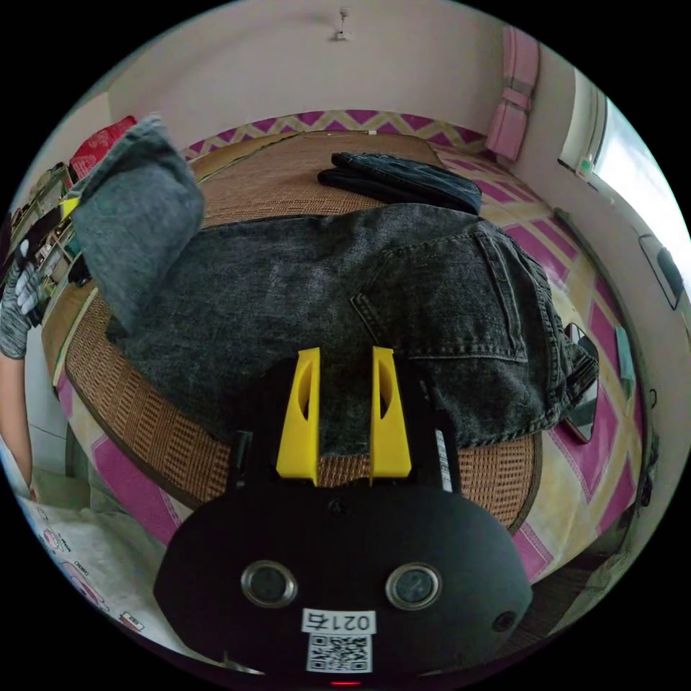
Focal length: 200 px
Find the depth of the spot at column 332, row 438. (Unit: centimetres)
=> approx. 17.4 centimetres
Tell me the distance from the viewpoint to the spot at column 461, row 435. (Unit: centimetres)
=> approx. 16.6 centimetres
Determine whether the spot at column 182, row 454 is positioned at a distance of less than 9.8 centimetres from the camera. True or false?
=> false
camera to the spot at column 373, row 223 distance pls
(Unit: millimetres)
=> approx. 279 millimetres
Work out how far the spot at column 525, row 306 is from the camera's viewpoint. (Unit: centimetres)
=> approx. 20.5 centimetres
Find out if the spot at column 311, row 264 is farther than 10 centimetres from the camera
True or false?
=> true
